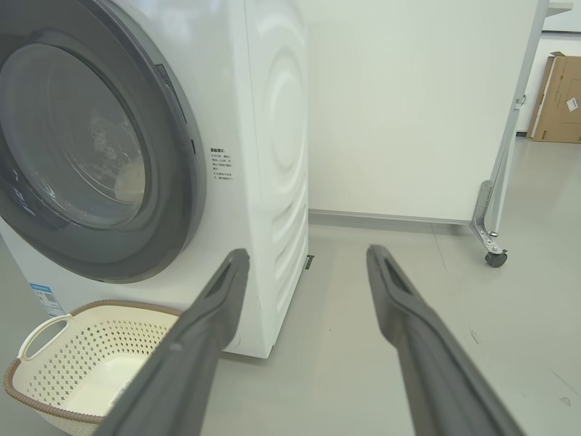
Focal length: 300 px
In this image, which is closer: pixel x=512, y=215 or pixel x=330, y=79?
pixel x=330, y=79
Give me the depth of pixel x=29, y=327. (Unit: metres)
0.786 m
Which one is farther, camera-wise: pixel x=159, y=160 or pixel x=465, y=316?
pixel x=465, y=316
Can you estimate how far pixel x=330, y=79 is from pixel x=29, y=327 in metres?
1.086 m
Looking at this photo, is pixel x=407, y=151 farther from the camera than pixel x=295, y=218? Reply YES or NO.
YES
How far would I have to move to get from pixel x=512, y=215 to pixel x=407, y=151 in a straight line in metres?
0.655 m
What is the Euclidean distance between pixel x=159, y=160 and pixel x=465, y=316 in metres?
0.785 m
